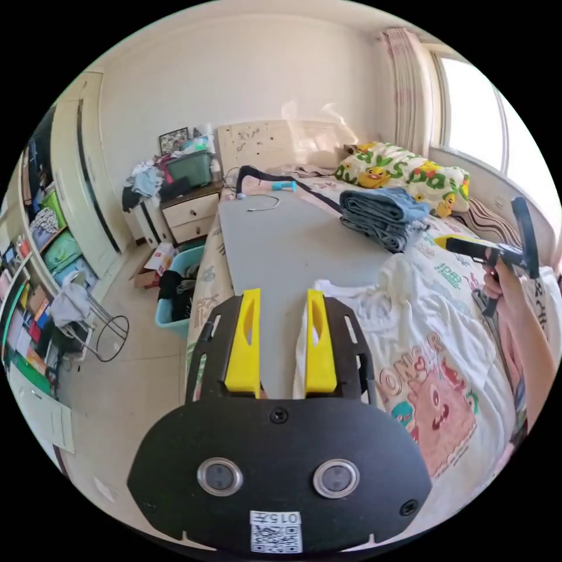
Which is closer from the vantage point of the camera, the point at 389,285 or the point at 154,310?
the point at 389,285

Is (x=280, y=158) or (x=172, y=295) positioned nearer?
(x=172, y=295)

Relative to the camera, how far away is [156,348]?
0.73 meters

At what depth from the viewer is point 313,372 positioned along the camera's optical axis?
65 millimetres

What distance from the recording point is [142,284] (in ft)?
3.15

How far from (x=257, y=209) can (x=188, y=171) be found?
39.95 inches

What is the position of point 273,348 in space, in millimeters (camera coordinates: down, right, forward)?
(95, -15, 246)

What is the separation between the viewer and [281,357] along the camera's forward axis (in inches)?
9.30

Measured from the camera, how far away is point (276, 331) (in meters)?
0.27

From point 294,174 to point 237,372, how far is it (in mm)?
1566

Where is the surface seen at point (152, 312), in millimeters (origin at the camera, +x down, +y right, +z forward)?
(174, -890, 900)

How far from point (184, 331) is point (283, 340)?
0.51m

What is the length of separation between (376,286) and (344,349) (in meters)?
0.31

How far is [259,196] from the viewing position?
34.69 inches

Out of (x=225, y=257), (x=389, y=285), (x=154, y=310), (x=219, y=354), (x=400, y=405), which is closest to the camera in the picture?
(x=219, y=354)

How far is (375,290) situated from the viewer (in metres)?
0.32

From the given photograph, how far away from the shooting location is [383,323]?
0.26 metres

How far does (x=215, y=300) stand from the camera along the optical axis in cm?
35.5

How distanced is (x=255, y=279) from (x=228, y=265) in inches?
4.63

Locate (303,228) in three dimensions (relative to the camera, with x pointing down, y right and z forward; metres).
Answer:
(-0.203, 0.070, 0.545)

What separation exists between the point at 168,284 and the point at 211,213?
2.625 ft

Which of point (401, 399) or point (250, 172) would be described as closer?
point (401, 399)

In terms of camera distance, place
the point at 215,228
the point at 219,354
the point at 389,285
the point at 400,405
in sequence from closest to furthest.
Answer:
1. the point at 219,354
2. the point at 400,405
3. the point at 389,285
4. the point at 215,228
